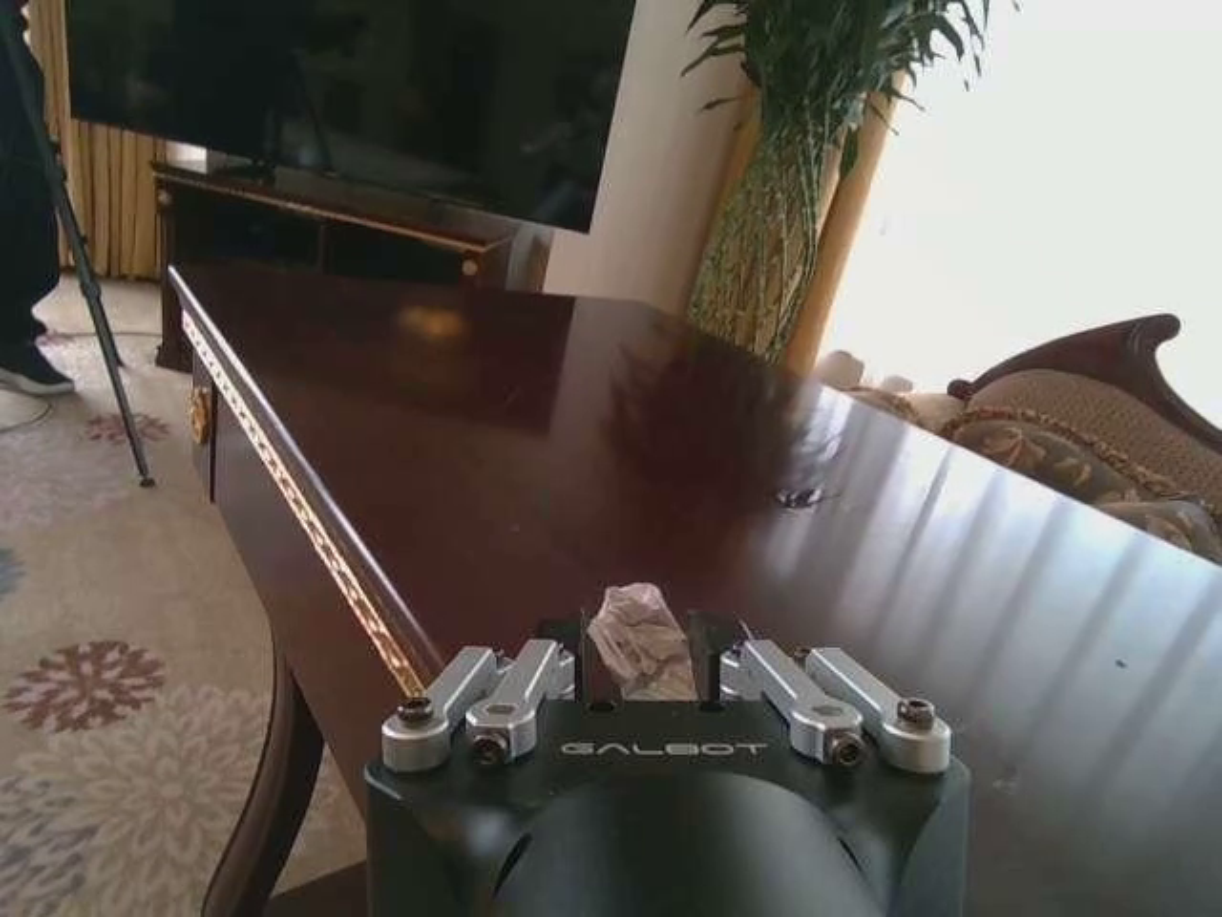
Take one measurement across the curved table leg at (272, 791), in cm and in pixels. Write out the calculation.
True size ≈ 5.6 cm
Edges: (252, 786), (309, 802)
Apparent size = √((309 − 252)² + (802 − 786)²) = 59 px
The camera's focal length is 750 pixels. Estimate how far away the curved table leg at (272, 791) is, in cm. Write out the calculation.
Distance from the camera = focal length × true size ÷ apparent size = 750 × 5.6 ÷ 59 = 71.2 cm
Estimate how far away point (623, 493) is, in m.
0.355
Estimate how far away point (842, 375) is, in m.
2.672
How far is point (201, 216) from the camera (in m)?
2.250
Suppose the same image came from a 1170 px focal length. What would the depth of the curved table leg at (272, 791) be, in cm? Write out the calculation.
Distance from the camera = focal length × true size ÷ apparent size = 1170 × 5.6 ÷ 59 = 111.1 cm
